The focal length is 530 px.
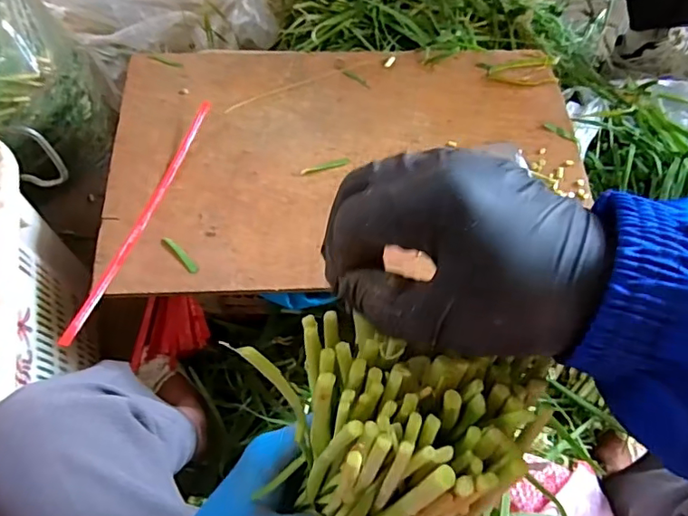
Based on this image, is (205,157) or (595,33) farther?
(595,33)

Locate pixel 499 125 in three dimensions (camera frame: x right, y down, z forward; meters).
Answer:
(0.210, -0.180, 0.713)

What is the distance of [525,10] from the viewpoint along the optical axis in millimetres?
975

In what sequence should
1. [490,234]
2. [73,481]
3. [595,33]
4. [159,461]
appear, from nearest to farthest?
[490,234] → [73,481] → [159,461] → [595,33]

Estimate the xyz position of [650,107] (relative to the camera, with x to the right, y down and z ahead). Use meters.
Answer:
(0.504, -0.248, 0.863)

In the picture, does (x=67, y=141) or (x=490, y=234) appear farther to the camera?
(x=67, y=141)

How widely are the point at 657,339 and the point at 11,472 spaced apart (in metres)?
0.41

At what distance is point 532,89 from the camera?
73.7cm

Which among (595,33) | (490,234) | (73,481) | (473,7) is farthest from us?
(595,33)

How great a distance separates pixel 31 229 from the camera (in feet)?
2.21

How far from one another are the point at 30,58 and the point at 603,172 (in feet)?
2.68

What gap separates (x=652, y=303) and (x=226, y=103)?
25.75 inches

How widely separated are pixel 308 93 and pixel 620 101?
0.53 meters

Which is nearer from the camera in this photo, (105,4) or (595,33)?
(105,4)

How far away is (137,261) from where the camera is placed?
631 millimetres

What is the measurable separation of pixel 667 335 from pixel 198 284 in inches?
20.57

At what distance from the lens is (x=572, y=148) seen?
0.70 metres

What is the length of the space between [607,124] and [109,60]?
880 millimetres

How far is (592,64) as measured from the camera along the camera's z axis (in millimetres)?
1084

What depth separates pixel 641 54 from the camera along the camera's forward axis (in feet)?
3.29

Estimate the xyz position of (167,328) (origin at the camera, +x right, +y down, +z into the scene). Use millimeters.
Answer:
(-279, 111, 842)

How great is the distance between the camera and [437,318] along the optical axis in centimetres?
18.8

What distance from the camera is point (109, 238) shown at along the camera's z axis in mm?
640
